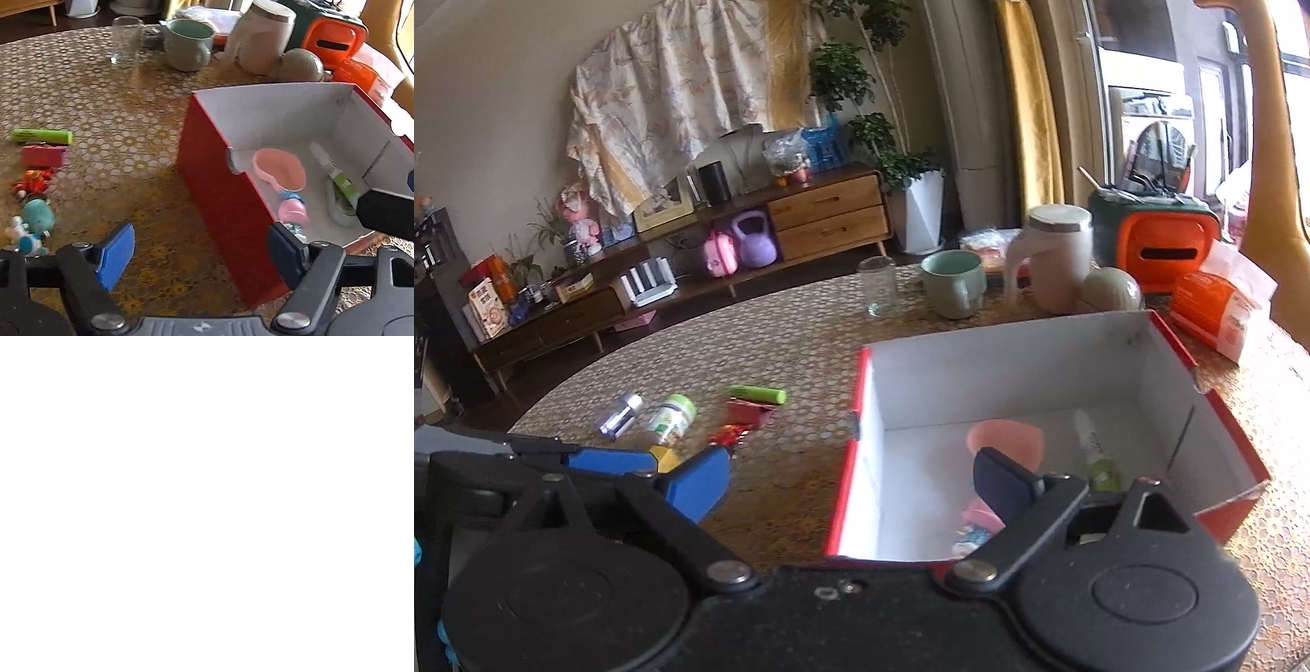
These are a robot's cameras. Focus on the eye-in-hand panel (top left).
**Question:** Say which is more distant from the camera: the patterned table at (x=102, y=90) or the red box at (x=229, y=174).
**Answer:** patterned table

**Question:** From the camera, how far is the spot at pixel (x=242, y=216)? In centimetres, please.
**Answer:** 27.4

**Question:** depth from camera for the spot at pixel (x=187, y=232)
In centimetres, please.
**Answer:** 33.5

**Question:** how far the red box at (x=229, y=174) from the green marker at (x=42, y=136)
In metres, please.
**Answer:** 0.246

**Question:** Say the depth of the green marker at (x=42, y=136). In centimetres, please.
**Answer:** 36.1

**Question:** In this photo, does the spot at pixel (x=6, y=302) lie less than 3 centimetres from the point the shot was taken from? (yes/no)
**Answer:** No.

